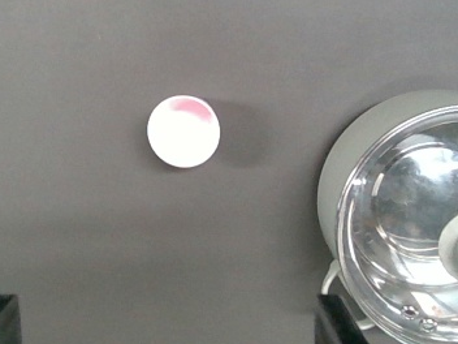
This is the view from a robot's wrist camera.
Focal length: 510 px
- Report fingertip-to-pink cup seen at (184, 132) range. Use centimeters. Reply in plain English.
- The distance separating the pink cup seen at (184, 132) from the fingertips is 44cm.
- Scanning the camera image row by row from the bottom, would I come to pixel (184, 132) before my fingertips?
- No.
